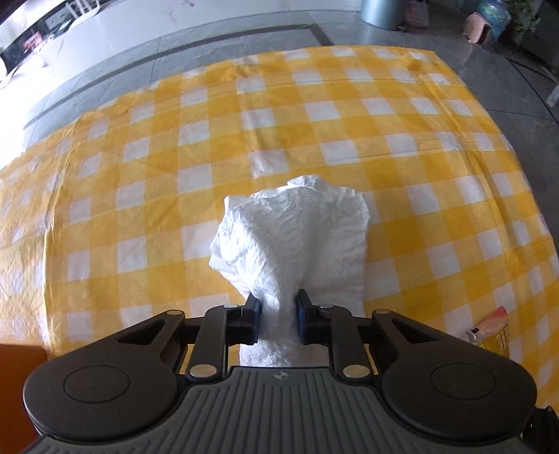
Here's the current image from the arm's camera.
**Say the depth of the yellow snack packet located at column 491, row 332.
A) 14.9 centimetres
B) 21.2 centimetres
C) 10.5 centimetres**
A) 14.9 centimetres

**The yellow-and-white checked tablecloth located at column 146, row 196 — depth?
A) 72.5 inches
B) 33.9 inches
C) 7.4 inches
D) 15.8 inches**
C) 7.4 inches

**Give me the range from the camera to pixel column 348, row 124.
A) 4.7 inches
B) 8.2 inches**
B) 8.2 inches

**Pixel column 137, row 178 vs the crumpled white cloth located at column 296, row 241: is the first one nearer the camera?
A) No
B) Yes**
A) No

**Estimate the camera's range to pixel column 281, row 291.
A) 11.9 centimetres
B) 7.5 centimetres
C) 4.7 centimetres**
A) 11.9 centimetres

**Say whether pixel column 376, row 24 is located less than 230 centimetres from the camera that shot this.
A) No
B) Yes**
B) Yes

